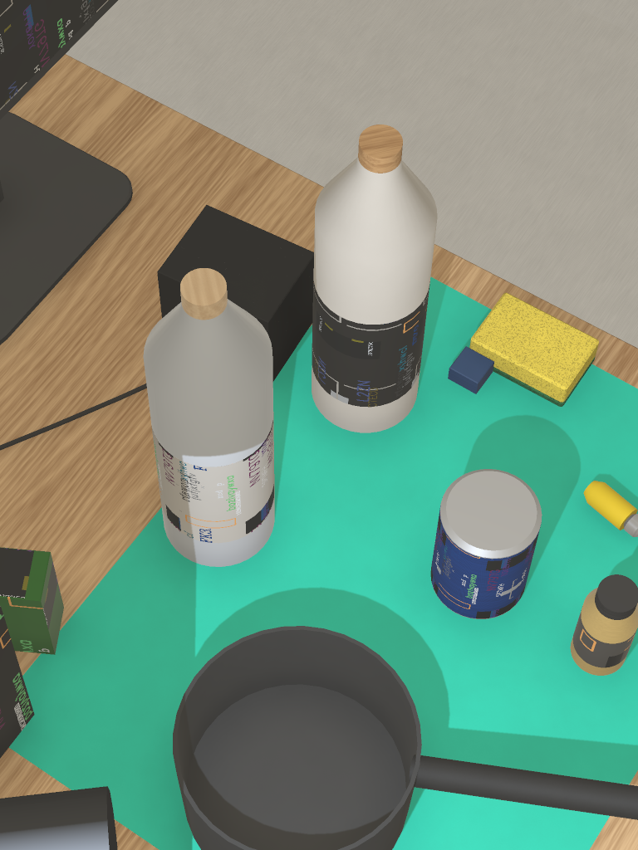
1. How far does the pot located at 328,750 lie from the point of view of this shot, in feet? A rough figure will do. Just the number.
4
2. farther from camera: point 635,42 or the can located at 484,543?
point 635,42
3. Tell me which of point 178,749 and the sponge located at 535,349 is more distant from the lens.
sponge located at 535,349
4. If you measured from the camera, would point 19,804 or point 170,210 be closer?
point 19,804
